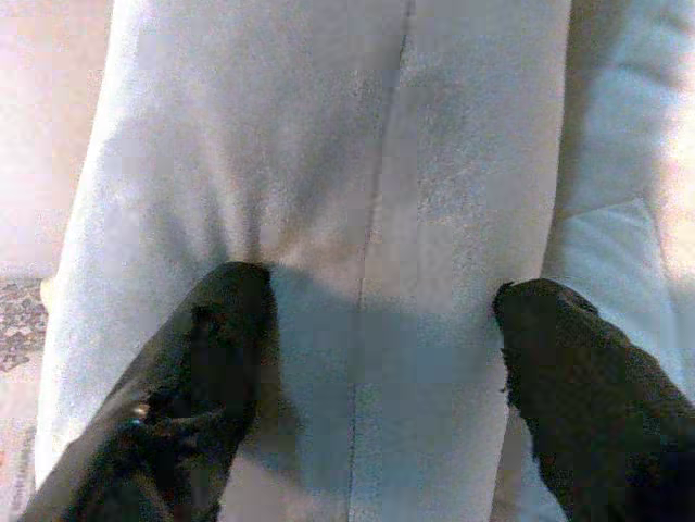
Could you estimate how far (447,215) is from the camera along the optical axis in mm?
94

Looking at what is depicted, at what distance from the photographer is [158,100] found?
9.4 centimetres

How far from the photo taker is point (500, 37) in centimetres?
9.1

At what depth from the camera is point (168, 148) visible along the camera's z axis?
0.095 m

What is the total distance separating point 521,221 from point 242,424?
72 mm

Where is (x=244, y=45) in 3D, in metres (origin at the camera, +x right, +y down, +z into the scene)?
(-0.020, -0.042, 0.088)

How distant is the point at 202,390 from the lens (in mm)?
67

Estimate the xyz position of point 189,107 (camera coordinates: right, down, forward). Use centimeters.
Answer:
(-3.3, -3.1, 9.3)

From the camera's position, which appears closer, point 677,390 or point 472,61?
point 677,390

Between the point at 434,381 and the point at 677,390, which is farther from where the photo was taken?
the point at 434,381

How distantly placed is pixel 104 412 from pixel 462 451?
0.076m

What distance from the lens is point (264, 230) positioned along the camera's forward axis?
0.095m

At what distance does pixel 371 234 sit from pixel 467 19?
47 mm

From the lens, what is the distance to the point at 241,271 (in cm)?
9.1

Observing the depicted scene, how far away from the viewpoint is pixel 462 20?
8.8 cm

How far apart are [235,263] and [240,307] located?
14mm

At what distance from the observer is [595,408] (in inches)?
2.58

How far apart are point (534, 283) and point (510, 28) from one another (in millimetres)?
53

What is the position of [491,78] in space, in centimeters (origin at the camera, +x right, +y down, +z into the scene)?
(3.0, -3.7, 9.2)

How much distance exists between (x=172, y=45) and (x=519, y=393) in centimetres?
10.0
